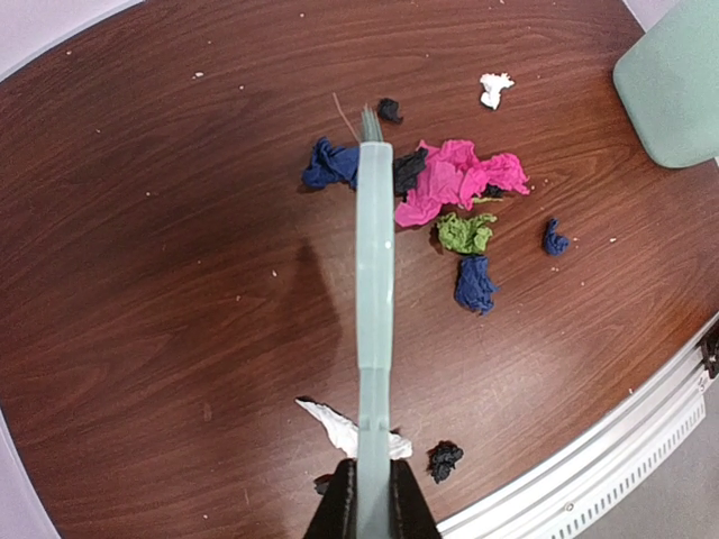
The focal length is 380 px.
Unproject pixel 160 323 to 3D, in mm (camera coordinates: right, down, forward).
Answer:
(-191, 40, 309)

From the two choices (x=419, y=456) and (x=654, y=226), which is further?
(x=654, y=226)

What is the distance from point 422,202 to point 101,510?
45.5 cm

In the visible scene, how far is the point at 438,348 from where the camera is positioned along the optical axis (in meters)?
0.34

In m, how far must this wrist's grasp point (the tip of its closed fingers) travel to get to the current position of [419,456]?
0.27

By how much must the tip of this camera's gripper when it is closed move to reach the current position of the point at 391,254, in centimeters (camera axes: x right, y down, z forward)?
(0.5, -6.0, 0.5)

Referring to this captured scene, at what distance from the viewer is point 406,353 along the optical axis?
33.8 centimetres

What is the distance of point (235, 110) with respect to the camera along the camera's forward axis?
34.1 cm

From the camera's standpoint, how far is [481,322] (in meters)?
0.35

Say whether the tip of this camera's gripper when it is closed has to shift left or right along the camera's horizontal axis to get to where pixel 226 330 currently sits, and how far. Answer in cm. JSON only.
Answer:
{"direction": "left", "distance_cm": 12.8}

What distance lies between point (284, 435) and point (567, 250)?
1.129 ft

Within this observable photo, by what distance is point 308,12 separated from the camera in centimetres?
36.6

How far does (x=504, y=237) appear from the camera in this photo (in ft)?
1.20

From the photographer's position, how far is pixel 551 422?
350 millimetres

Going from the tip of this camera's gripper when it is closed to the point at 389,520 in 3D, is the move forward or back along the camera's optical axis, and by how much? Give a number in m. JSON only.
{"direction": "back", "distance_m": 0.020}

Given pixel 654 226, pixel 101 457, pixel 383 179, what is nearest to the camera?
pixel 383 179

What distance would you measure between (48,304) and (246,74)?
319 millimetres

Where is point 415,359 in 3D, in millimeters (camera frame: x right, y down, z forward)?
(42, 72, 338)

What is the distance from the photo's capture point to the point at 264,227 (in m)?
0.33

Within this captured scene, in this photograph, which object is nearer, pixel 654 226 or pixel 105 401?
pixel 105 401

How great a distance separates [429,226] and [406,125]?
4.30 inches

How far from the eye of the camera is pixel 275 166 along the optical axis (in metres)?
0.34

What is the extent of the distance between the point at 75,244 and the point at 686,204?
2.571 ft

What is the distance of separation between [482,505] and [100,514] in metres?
0.40

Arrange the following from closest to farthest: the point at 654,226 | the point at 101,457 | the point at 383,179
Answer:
the point at 383,179, the point at 101,457, the point at 654,226

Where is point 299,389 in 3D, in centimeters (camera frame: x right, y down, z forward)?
(-6.2, 9.6, 32.1)

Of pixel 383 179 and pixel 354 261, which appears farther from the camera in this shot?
pixel 354 261
